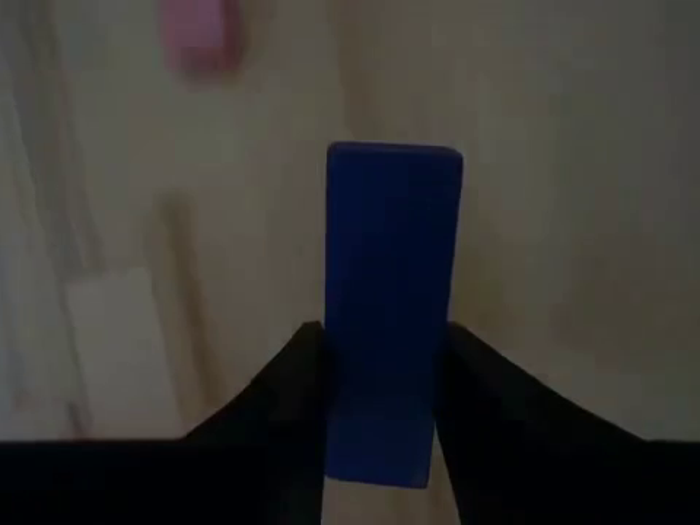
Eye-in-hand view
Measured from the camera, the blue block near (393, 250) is 9.1 cm away.
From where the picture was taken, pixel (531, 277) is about 16.7 cm away.
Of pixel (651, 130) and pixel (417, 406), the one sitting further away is pixel (651, 130).
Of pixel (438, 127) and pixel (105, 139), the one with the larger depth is pixel (105, 139).
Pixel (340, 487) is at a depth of 18.7 cm.
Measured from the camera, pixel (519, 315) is 16.9 cm away.
